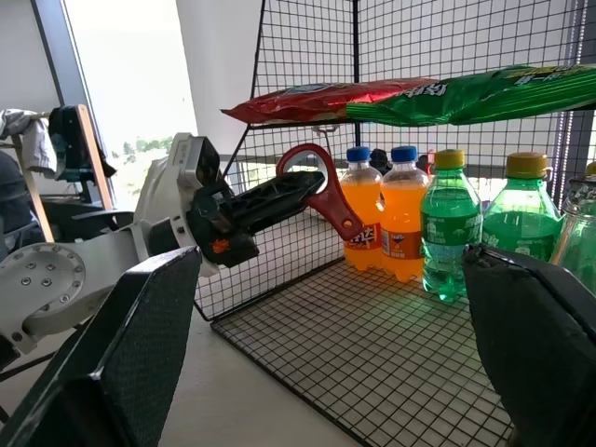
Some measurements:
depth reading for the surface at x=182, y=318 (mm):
86
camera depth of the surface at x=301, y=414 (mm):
274
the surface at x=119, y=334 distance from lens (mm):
61
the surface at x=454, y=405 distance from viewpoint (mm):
264
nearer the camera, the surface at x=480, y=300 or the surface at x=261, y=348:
surface at x=480, y=300
